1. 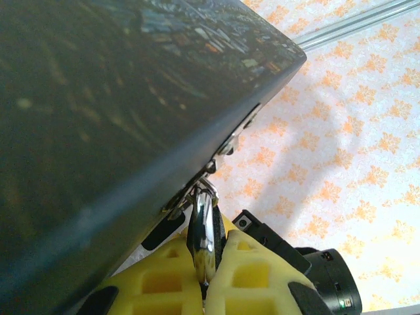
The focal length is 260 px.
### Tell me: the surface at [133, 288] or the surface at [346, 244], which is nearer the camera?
the surface at [133, 288]

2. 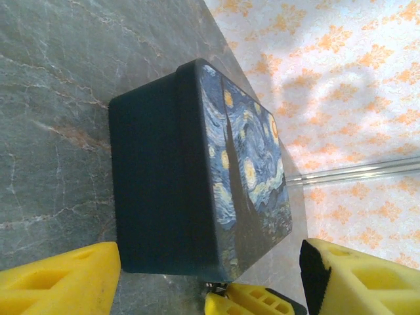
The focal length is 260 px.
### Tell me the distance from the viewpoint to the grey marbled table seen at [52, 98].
about 14.6 centimetres

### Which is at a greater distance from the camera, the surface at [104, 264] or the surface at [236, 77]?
the surface at [236, 77]

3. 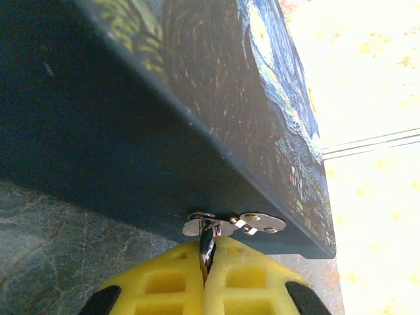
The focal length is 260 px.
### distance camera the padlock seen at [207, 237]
about 8.4 centimetres

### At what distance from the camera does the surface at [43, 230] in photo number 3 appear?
about 8.7 centimetres

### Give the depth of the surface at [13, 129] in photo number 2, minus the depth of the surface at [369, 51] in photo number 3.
-34.2 centimetres

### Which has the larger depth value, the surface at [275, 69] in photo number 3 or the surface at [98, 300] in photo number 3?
the surface at [275, 69] in photo number 3

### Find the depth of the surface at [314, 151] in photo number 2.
about 75.7 centimetres

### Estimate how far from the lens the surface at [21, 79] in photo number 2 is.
about 13.3 centimetres

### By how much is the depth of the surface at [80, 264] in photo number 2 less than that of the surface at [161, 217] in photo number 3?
2.8 centimetres

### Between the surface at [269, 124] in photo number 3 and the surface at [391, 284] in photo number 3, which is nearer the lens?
the surface at [269, 124] in photo number 3

